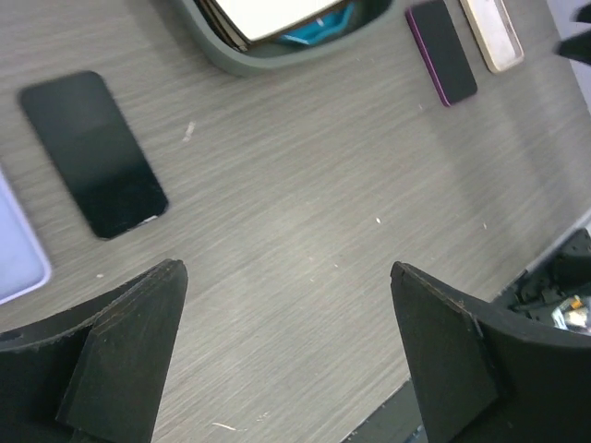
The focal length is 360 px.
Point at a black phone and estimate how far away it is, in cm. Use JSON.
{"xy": [75, 115], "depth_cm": 31.7}
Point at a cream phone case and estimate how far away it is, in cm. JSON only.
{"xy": [491, 25], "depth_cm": 55.8}
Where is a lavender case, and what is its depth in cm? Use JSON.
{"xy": [25, 269], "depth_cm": 29.6}
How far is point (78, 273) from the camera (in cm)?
31.4
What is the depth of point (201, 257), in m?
0.36
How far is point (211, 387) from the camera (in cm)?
35.0
